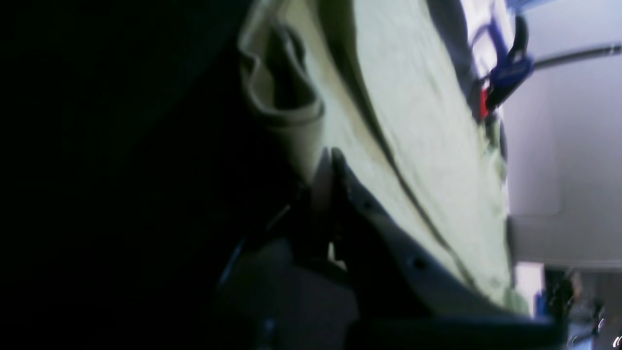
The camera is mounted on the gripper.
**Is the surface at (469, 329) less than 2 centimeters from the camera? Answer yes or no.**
no

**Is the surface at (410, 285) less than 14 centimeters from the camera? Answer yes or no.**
yes

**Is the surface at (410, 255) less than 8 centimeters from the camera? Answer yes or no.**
yes

